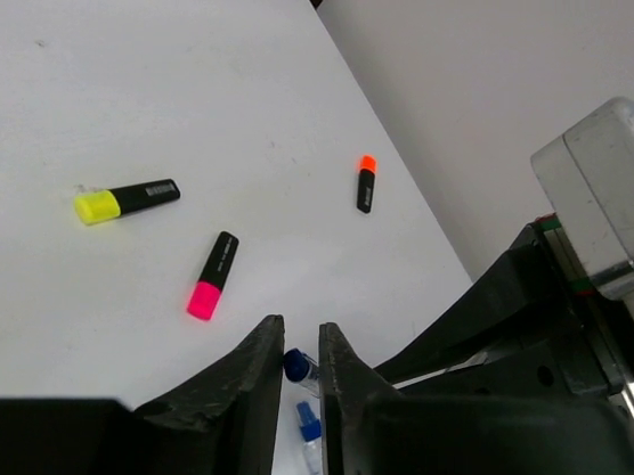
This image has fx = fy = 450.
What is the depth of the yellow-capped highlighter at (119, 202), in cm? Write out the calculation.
Actual size ≈ 10.3 cm
Edges: (76, 212), (178, 189)
Size in the image = √((178 − 76)² + (212 − 189)²) = 105 px
Distance = focal length × actual size ÷ size in the image = 450 × 10.3 ÷ 105 = 44.1 cm
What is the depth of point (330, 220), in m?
0.63
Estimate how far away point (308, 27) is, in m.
0.78
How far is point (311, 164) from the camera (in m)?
0.65
